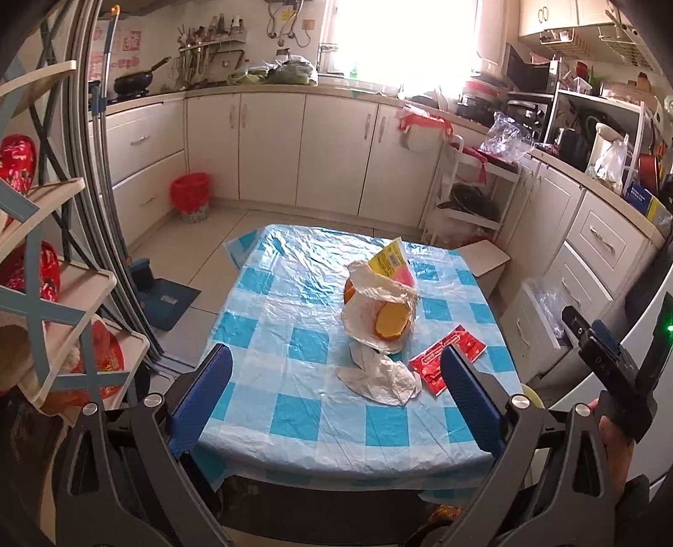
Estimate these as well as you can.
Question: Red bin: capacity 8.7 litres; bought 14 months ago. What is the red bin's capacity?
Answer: The red bin's capacity is 8.7 litres.

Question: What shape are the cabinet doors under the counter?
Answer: Rectangular

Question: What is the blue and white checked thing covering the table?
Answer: A plastic tablecloth.

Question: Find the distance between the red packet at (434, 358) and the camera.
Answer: 14.2 inches.

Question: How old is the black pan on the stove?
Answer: Can't tell from the photo.

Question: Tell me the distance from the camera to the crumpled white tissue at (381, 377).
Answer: 12.7 inches.

